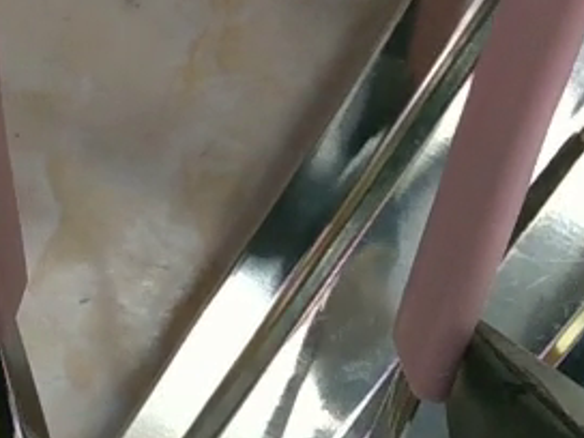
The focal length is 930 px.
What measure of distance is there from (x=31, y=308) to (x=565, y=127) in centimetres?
10.4

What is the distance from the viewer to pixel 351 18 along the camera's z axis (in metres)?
0.16

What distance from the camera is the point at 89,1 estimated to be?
0.15 meters

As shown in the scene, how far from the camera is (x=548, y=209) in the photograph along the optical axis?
0.17m

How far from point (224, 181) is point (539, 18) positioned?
66mm

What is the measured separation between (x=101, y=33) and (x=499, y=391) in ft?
0.29

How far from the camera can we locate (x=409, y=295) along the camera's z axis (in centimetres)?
14.8

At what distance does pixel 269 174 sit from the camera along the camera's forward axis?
168mm

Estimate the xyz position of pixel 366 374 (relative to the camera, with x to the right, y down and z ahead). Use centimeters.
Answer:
(1.4, 3.0, 18.3)

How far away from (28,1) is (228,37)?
0.113 ft

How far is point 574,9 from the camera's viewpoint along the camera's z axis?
0.398 ft

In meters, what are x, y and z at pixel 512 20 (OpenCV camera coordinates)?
(0.030, -0.027, 0.129)

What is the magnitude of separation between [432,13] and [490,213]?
42 mm

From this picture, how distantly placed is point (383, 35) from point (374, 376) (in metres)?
0.07

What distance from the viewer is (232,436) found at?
18.6 cm

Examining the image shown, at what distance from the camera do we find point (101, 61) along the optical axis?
0.522ft

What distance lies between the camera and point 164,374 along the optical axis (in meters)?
0.18

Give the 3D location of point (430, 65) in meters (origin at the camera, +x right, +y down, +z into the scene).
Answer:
(0.023, -0.026, 0.159)
